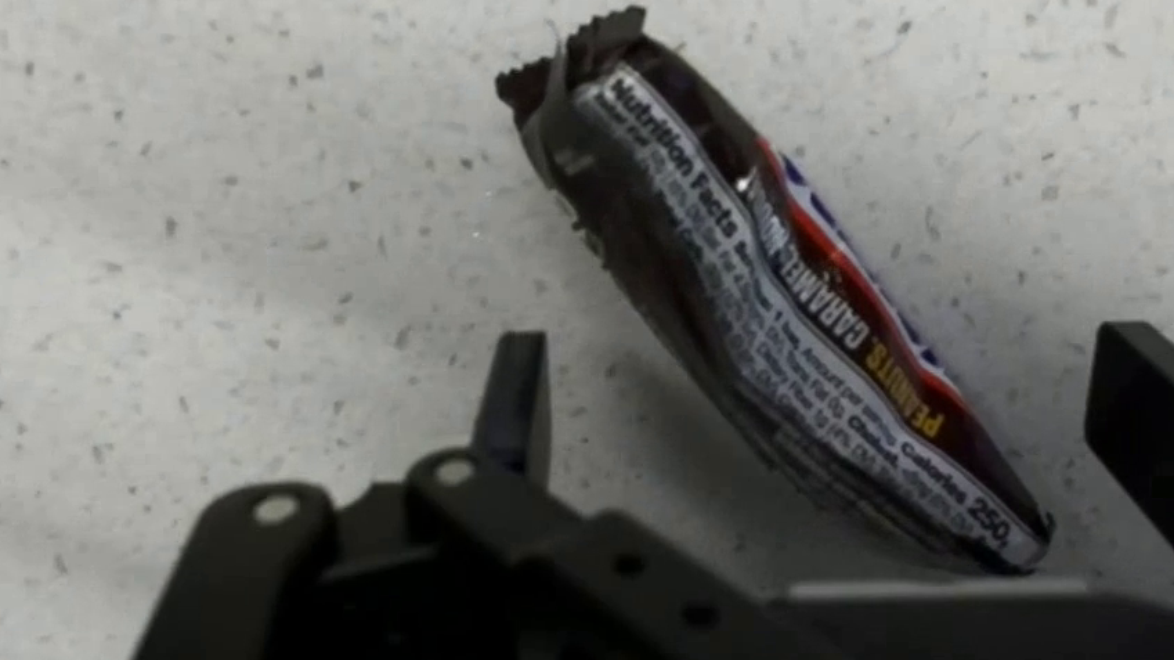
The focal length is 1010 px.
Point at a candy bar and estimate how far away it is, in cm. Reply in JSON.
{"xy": [765, 300], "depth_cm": 17.0}
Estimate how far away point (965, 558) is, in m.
0.175
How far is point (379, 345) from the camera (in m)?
0.196
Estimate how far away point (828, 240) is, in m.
0.177
